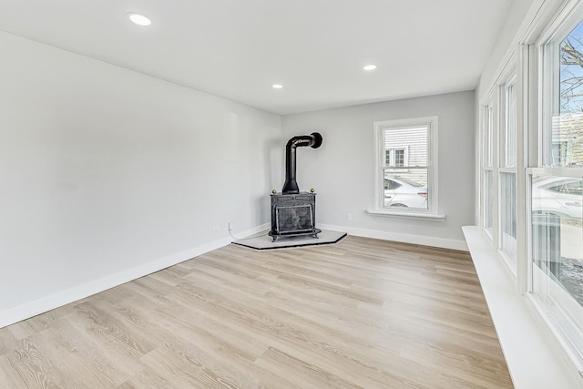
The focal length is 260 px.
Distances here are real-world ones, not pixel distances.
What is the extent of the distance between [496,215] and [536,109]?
4.13 ft

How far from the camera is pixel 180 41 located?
2.39m

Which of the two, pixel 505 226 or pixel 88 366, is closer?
pixel 88 366

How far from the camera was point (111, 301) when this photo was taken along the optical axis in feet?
8.50

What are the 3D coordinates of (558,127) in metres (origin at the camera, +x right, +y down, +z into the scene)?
(1.22, -0.30, 1.19)

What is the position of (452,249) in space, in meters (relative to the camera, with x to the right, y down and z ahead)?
(2.55, 0.87, 4.14)

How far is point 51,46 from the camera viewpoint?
2.46m

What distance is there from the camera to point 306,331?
2.08 m

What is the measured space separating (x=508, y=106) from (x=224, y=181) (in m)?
3.74

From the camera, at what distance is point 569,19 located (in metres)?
1.11

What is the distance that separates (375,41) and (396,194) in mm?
2917

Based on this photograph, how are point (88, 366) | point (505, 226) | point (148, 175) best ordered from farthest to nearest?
point (148, 175)
point (505, 226)
point (88, 366)

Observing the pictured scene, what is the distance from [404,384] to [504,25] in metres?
2.74

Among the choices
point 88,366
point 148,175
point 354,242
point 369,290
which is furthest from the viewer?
point 354,242

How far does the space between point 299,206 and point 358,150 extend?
1527 millimetres

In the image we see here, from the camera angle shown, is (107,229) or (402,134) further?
(402,134)

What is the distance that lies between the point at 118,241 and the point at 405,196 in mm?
4345

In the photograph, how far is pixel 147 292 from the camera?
9.10ft

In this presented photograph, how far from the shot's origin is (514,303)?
1.47m

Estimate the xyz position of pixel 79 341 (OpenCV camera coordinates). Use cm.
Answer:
(-163, 113, 201)

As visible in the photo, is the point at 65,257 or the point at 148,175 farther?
the point at 148,175

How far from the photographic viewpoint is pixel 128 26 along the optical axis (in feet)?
7.04

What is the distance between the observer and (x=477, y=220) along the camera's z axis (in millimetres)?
3621
